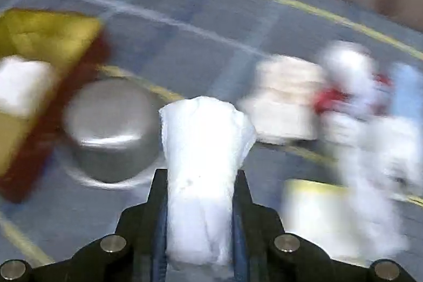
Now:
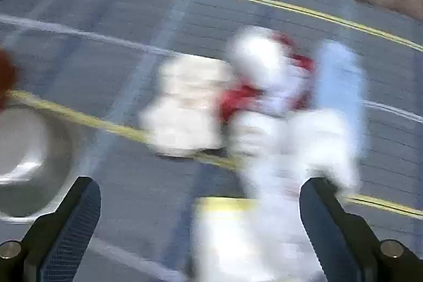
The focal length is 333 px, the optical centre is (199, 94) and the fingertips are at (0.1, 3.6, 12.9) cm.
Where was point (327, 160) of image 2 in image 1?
[403, 160]
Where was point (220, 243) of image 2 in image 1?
[307, 221]
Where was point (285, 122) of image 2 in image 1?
[367, 124]
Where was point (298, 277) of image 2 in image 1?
[381, 254]
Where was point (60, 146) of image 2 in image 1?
[159, 121]
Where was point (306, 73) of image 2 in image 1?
[384, 87]
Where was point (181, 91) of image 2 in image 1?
[278, 86]
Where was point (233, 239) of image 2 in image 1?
[319, 218]
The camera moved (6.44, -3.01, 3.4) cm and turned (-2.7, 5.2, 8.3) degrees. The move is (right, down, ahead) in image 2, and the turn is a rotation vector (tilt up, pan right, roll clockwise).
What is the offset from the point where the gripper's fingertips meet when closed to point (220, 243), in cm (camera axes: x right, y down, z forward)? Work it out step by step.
Match in image 1: (307, 221)
Lens distortion: too large to triangulate
Depth ≈ 23.3 cm
Right of the camera ≈ 1.6 cm
Down from the camera ≈ 11.3 cm
Offset = (right, down, depth) - fingertips = (1.6, 11.3, 23.3) - (0.1, 3.6, 12.9) = (1.5, 7.7, 10.4) cm
Would the fingertips close on that exact spot? no
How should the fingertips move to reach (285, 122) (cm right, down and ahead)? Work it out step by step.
Match in image 1: (367, 124)
Lens distortion: too large to triangulate
Depth ≈ 28.1 cm
Right of the camera = (x - centre x) × depth / focal length = (285 - 199) × 28.1 / 333 = 7.3 cm
Down from the camera = (y - centre y) × depth / focal length = (122 - 94) × 28.1 / 333 = 2.4 cm
Offset = (right, down, depth) - fingertips = (7.3, 2.4, 28.1) - (0.1, 3.6, 12.9) = (7.2, -1.2, 15.2) cm
Would the fingertips close on that exact spot? no
